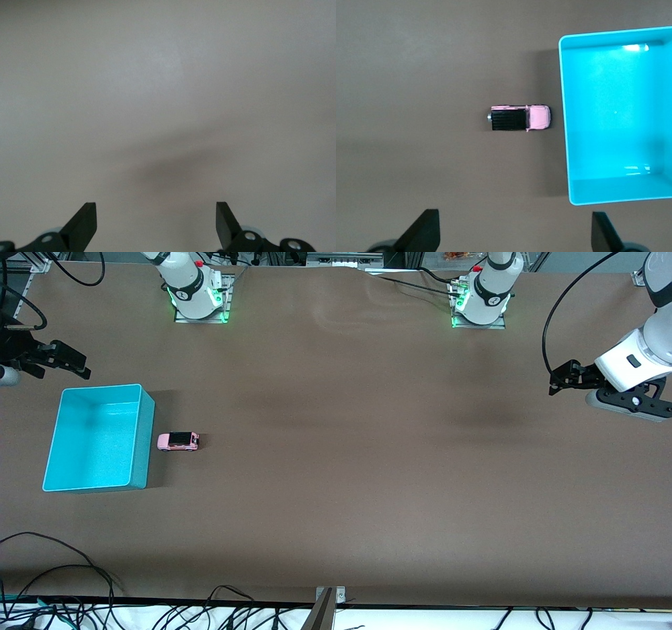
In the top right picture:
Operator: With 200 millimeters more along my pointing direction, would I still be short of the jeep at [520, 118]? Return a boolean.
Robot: True
